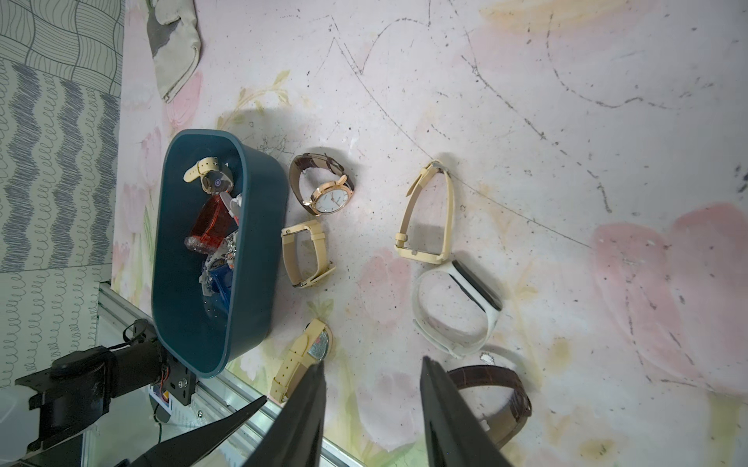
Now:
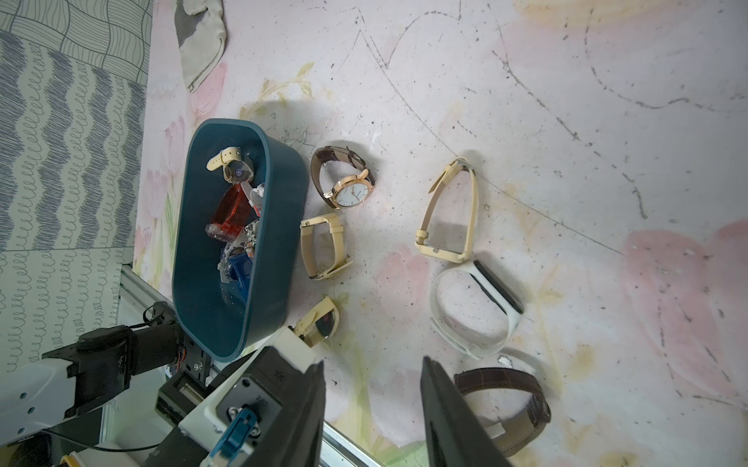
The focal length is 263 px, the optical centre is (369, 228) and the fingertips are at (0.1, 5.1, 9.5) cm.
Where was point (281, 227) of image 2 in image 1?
[262, 236]
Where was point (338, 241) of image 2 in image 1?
[320, 248]
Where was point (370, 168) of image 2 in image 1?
[348, 174]
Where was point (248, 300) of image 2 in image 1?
[230, 312]
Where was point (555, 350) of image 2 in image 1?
[533, 344]
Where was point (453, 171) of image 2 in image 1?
[429, 174]
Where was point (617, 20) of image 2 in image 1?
[575, 25]
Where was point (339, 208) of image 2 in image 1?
[320, 215]
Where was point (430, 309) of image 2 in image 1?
[413, 311]
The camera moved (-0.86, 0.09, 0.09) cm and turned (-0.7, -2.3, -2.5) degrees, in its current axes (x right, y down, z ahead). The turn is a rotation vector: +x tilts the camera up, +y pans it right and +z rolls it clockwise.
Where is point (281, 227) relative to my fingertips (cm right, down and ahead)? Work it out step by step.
In image 1: (262, 236)
Lens distortion: small
Without the rotation = (262, 236) rotated by (0.7, 2.3, 2.5) degrees = (274, 228)
Disparity in x = 274 - 281 = -7 px, too small to triangulate
Estimated depth: about 28.1 cm
Right of the camera = (x - centre x) * depth / focal length = (281 - 369) * 28.1 / 263 = -9.4 cm
Down from the camera = (y - centre y) * depth / focal length = (227 - 228) * 28.1 / 263 = -0.1 cm
Offset = (right, down, depth) - fingertips = (-9.4, -0.1, 28.1) - (0.1, 5.1, 9.5) = (-9.5, -5.2, 18.6) cm
Would the fingertips close on that exact spot? no
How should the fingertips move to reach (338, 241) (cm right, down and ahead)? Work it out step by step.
In image 1: (320, 248)
Lens distortion: small
Without the rotation = (320, 248) rotated by (0.7, 2.3, 2.5) degrees = (330, 243)
Disparity in x = 330 - 338 = -8 px, too small to triangulate
Estimated depth: about 27.0 cm
Right of the camera = (x - centre x) * depth / focal length = (338 - 369) * 27.0 / 263 = -3.2 cm
Down from the camera = (y - centre y) * depth / focal length = (241 - 228) * 27.0 / 263 = 1.3 cm
Offset = (right, down, depth) - fingertips = (-3.2, 1.3, 27.0) - (0.1, 5.1, 9.5) = (-3.3, -3.8, 17.5) cm
Would the fingertips close on that exact spot? no
